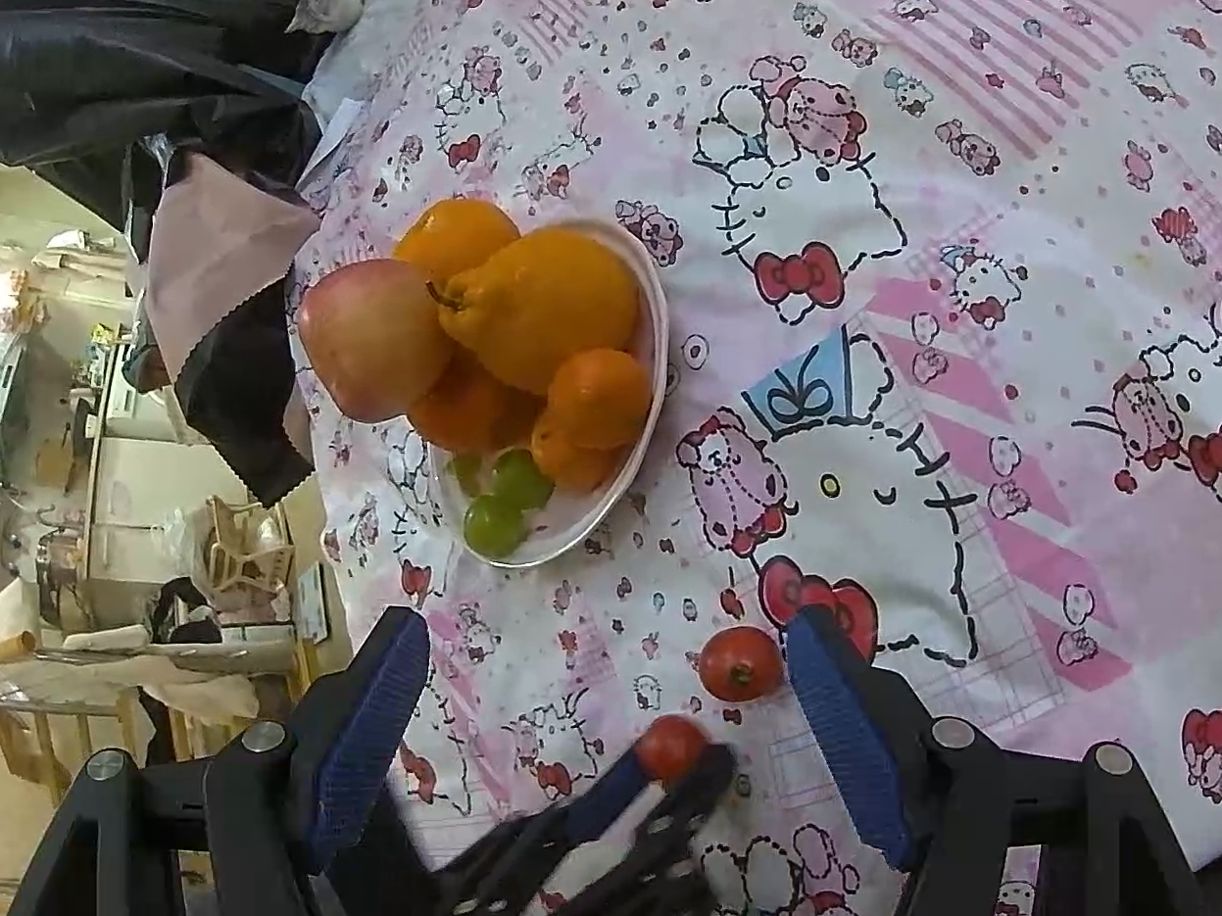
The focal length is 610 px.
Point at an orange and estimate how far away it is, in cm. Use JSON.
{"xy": [601, 392], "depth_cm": 25.2}
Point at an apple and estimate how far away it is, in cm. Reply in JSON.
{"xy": [372, 338], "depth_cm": 25.2}
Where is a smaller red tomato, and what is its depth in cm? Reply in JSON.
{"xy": [742, 665], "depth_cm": 21.3}
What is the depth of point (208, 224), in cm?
61.9
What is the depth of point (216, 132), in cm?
61.5
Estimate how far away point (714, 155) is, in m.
0.280
